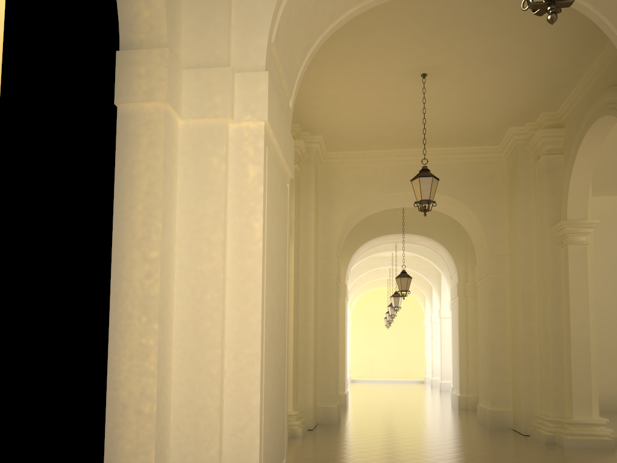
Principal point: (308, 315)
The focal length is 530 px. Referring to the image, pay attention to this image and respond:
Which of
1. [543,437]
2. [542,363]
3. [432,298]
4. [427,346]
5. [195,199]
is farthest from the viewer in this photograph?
[427,346]

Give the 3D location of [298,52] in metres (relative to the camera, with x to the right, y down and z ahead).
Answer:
(-0.10, -2.72, 5.45)

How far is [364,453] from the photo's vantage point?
886 centimetres

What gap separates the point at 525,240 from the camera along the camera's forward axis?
11372 millimetres

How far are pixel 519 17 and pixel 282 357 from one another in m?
6.32

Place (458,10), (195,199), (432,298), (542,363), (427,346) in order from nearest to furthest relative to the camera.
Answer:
1. (195,199)
2. (458,10)
3. (542,363)
4. (432,298)
5. (427,346)

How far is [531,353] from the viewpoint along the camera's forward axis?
36.7ft

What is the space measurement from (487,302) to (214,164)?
9698mm

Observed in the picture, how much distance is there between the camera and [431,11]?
7.62m

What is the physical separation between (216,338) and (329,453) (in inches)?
206

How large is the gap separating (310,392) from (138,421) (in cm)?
792

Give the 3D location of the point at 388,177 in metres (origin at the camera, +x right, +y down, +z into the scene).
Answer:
(1.96, -3.37, 12.86)

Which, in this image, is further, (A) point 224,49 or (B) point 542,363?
(B) point 542,363

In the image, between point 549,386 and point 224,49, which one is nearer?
point 224,49

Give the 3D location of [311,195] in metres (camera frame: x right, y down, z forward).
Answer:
(0.08, -2.75, 12.04)

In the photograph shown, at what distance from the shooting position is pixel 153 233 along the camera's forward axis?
4040 mm

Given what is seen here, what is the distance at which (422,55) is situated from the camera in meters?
8.73

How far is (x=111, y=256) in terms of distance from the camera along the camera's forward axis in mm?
4066

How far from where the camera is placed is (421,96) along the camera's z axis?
10109 millimetres

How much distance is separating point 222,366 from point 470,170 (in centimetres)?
1033

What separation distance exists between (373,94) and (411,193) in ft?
11.2

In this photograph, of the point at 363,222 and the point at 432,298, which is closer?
the point at 363,222

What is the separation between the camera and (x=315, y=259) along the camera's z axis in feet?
40.1
